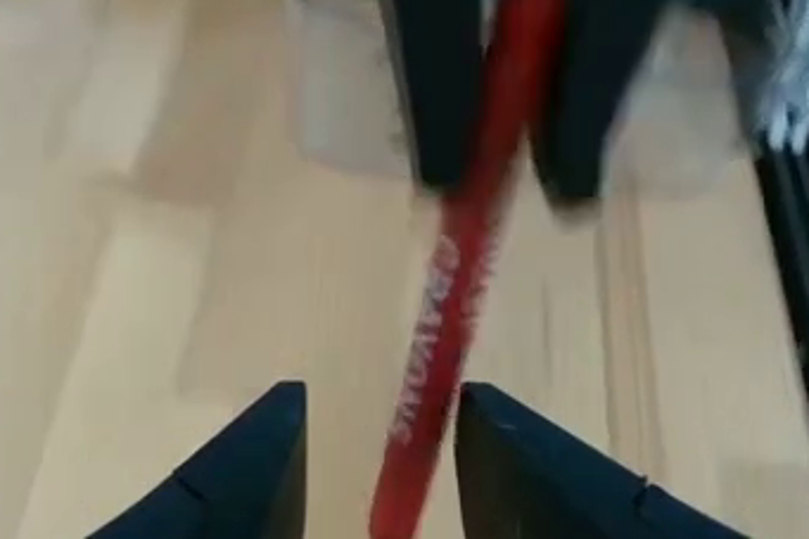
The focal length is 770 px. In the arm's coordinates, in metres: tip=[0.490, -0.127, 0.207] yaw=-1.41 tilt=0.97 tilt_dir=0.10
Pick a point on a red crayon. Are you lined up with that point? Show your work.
Red crayon: at (449, 283)
Going straight down, the gripper lands at: (386, 424)
Gap right in the picture: about 0.004 m
Gap up in the picture: about 0.008 m
Picture right, in the arm's axes = (cos(yaw), sin(yaw)) = (cos(-1.41), sin(-1.41)) = (0.160, -0.987)
Picture up, in the arm's axes = (-sin(yaw), cos(yaw)) = (0.987, 0.160)
Move = gap right * picture right + gap up * picture up = 0.004 * (0.160, -0.987) + 0.008 * (0.987, 0.160) = (0.009, -0.003) m
Goal = tip + move = (0.490, -0.127) + (0.009, -0.003) = (0.499, -0.130) m
Length of the move = sqrt(0.009^2 + (-0.003)^2) = 0.009 m
Lined up (within 0.02 m)? 0.009 < 0.02, so yes
